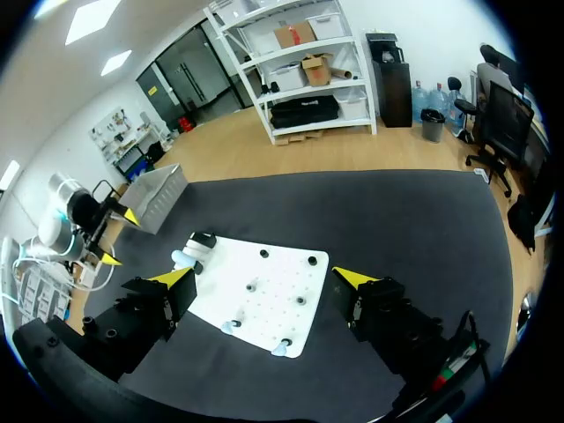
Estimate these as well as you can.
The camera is 26.1 centimetres above the tabletop.
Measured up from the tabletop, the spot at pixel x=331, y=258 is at 0.0 centimetres.
